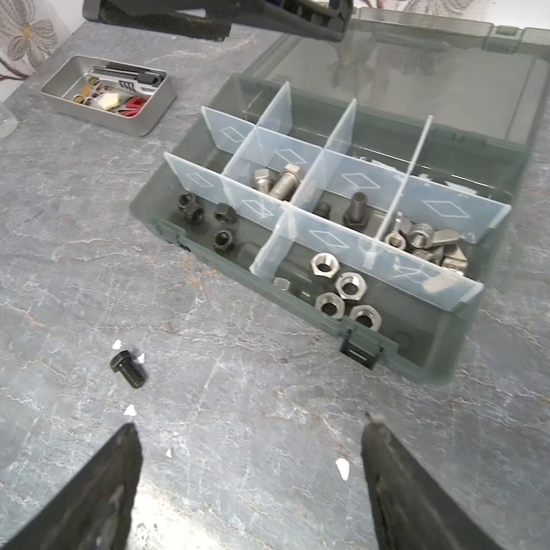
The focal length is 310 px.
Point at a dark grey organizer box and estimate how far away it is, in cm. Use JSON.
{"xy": [160, 209], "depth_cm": 33.4}
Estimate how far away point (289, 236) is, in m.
0.290
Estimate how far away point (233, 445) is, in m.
0.245
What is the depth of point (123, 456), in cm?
9.0
